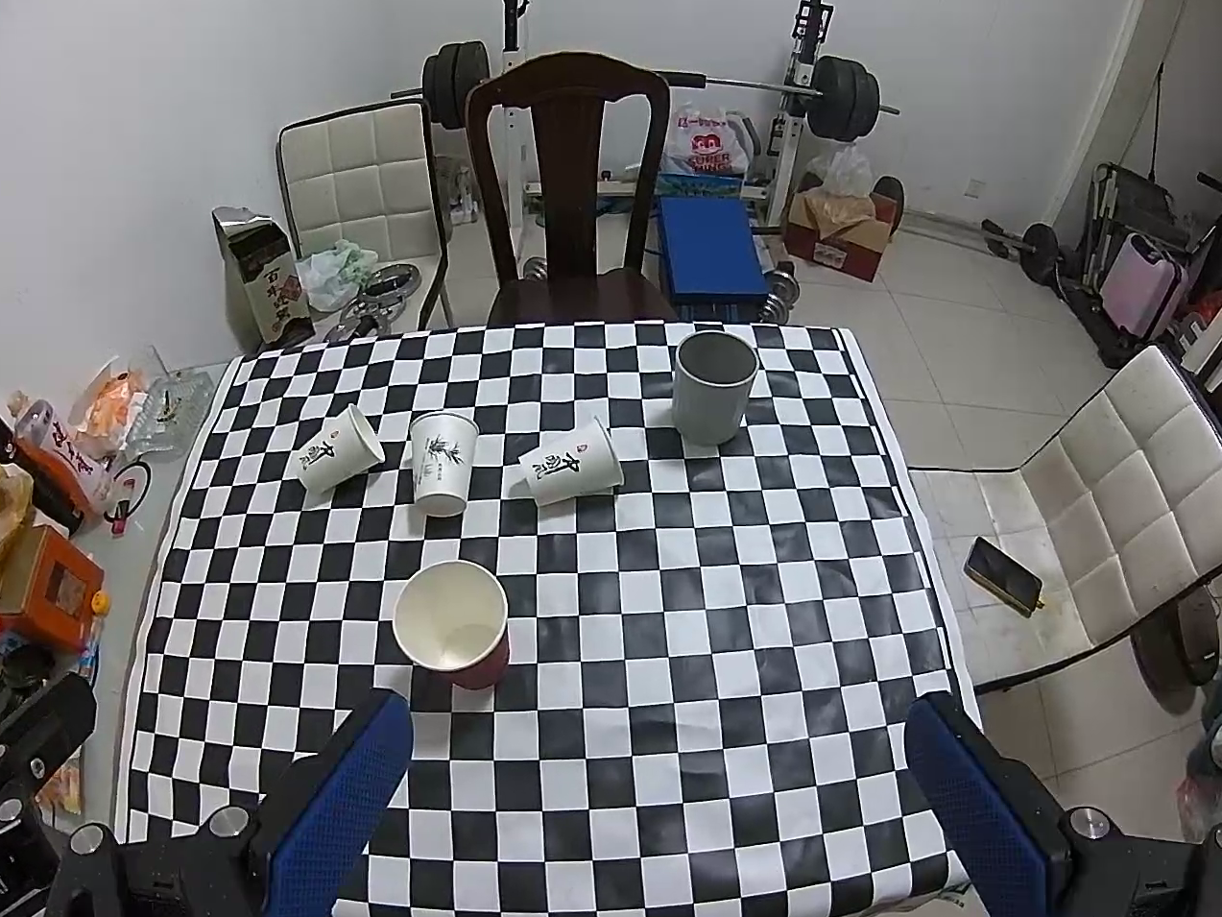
the dark wooden chair near (571, 191) vs the red paper cup near (453, 625) nearer - The red paper cup
estimated width of the grey cup near (712, 388) - 8.0 centimeters
farther target (the white printed cup near (443, 462), the phone) - The phone
Euclidean distance the phone near (1005, 575) to the white printed cup near (443, 462) - 92.5 centimeters
far object the checkered table vs the white padded chair near (1133, 498) - The white padded chair
